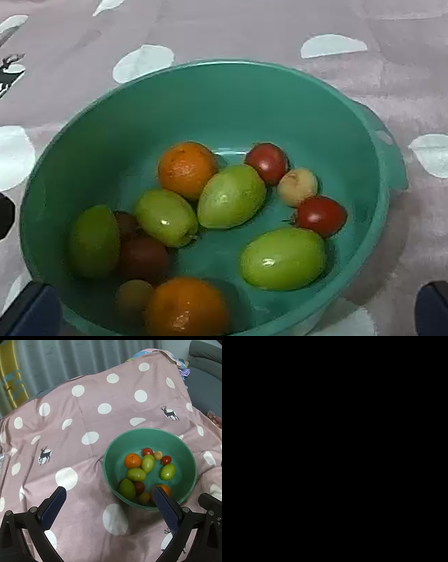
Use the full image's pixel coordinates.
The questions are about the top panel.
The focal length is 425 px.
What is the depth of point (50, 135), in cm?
34.7
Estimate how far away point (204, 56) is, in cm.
43.8
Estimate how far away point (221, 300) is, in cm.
21.8
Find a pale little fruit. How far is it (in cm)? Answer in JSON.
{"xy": [298, 187], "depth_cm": 28.2}
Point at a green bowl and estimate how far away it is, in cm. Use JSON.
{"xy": [199, 69], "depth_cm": 29.6}
